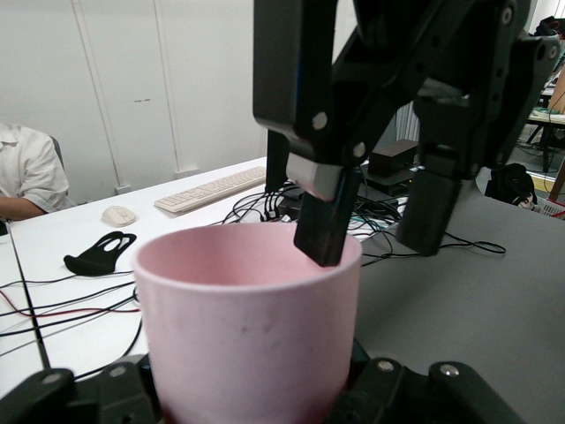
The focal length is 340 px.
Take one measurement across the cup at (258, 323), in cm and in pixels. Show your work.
Real size: about 5.9 cm
Edges: (144, 323), (355, 323)
Size in pixels = 355 - 144 = 211 px
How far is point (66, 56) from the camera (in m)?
1.715
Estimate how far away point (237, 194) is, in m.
1.120
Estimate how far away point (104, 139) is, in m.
1.970
